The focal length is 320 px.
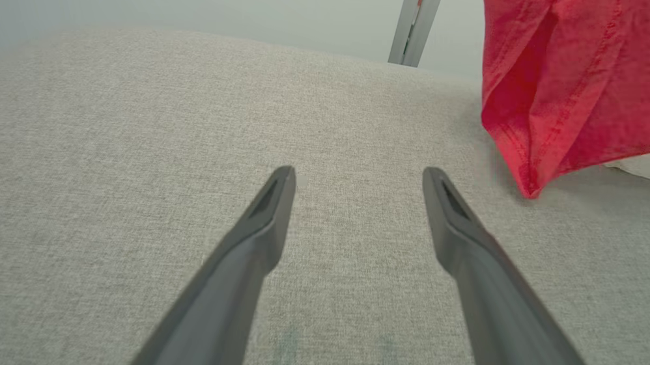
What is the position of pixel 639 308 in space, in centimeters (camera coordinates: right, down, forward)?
(20.6, 8.4, 18.9)

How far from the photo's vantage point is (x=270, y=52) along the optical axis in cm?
38.5

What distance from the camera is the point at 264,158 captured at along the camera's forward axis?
237mm

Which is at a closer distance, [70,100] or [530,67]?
[530,67]

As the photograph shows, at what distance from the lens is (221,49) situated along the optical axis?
371 mm

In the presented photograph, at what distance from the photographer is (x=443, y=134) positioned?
289 millimetres

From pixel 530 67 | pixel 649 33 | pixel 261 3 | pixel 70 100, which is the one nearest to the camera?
pixel 649 33

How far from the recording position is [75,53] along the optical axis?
1.073ft

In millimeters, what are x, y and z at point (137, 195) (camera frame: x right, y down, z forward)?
(-114, 8, 201)

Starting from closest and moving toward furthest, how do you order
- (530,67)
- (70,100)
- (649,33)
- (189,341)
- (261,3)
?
(189,341) → (649,33) → (530,67) → (70,100) → (261,3)

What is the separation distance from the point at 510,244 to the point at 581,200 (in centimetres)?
9.9

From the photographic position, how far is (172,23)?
0.67 meters

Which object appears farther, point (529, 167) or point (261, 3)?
point (261, 3)

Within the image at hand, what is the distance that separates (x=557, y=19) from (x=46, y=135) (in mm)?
361

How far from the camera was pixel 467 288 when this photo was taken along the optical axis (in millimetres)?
74

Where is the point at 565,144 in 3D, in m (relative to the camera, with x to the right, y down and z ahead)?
(0.164, -0.025, 0.199)

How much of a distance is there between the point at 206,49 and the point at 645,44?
0.39 m

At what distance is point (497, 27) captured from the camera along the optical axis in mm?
213

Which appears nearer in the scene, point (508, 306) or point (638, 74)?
point (508, 306)

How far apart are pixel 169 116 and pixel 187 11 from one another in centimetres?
52.6

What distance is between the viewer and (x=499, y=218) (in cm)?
22.5

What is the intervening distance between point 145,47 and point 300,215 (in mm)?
291

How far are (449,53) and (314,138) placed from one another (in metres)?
0.60
